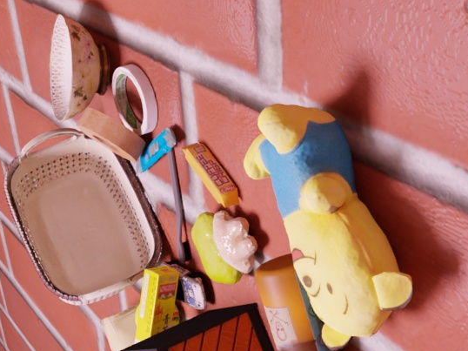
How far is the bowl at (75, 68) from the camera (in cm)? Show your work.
Edges: (62, 15), (62, 121)
Real span parallel to the image plane ≈ 14.5 cm
Apparent span = 121 − 15 = 106 px
Focal length ≈ 800 px
Distance from the camera = focal length × real span / apparent span = 800 × 14.5 / 106 = 109.4 cm
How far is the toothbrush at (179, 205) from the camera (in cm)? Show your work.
Edges: (170, 149), (186, 264)
Real span parallel to the image plane ≈ 15.2 cm
Apparent span = √((186 − 170)² + (264 − 149)²) = 116 px
Distance from the camera = focal length × real span / apparent span = 800 × 15.2 / 116 = 104.8 cm
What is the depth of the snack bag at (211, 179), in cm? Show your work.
Edges: (191, 144), (235, 205)
Real span parallel to the image plane ≈ 8.7 cm
Apparent span = √((235 − 191)² + (205 − 144)²) = 75 px
Distance from the camera = focal length × real span / apparent span = 800 × 8.7 / 75 = 92.8 cm
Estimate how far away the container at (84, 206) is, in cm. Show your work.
Edges: (43, 132), (117, 293)
Real span parallel to the image plane ≈ 25.8 cm
Apparent span = √((117 − 43)² + (293 − 132)²) = 177 px
Distance from the camera = focal length × real span / apparent span = 800 × 25.8 / 177 = 116.6 cm
